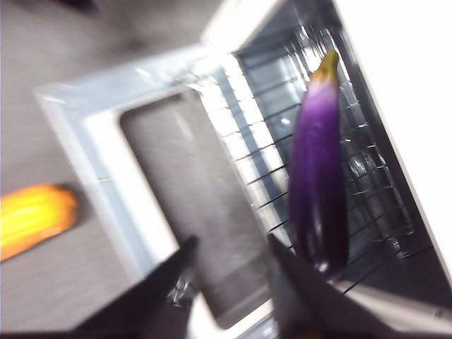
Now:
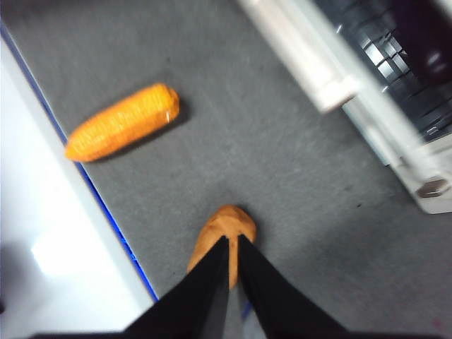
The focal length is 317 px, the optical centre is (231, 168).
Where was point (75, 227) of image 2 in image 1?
out of view
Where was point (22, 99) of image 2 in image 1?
out of view
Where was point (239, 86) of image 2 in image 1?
[158, 178]
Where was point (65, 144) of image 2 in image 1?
out of view
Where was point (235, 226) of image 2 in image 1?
out of view
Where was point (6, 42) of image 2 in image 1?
out of view
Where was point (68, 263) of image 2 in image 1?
out of view
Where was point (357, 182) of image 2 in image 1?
hidden
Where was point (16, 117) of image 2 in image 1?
out of view
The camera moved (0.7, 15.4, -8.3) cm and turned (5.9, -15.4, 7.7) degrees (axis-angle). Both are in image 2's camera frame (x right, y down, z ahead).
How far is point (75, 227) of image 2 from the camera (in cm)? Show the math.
Match in image 1: out of view, so can't triangulate
Depth by eye ≈ 35.1 cm
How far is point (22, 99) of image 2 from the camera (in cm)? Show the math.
Match in image 1: out of view, so can't triangulate
Depth by eye ≈ 37.5 cm
